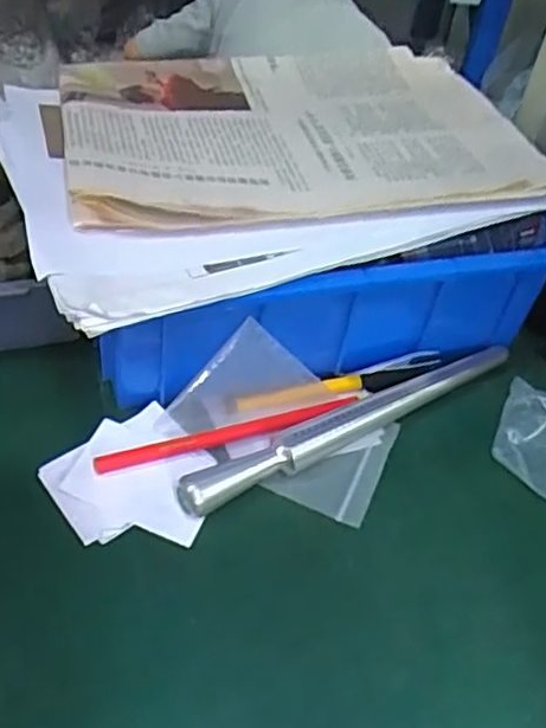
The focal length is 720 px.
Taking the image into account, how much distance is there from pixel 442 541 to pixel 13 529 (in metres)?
0.217

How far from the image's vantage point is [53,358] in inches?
17.10

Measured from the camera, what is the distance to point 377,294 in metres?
0.401

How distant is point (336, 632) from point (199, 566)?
0.236 ft

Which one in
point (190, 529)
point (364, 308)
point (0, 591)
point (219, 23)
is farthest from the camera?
point (219, 23)

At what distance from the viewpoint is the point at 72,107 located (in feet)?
1.440

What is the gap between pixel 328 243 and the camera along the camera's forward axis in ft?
1.260

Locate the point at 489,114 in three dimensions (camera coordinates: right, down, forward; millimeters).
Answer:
(142, -165, 482)

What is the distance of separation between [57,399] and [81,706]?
17.5cm

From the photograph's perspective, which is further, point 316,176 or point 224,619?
point 316,176

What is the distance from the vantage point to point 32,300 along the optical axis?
1.317ft

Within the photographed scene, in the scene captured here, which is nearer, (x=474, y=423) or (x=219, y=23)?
(x=474, y=423)

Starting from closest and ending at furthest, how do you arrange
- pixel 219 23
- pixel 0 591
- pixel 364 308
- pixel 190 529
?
pixel 0 591, pixel 190 529, pixel 364 308, pixel 219 23

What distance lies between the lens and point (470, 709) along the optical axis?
1.038 ft

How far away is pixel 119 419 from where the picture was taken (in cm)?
39.6

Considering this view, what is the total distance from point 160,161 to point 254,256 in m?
0.081

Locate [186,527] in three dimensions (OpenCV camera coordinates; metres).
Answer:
(-0.044, 0.083, 0.360)

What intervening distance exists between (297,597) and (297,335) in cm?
14.3

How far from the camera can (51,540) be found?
13.63 inches

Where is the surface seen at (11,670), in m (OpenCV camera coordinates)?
(-0.112, 0.132, 0.301)

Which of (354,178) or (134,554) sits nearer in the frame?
(134,554)

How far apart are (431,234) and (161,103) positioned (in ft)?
0.659

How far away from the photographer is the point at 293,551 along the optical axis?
36.2cm
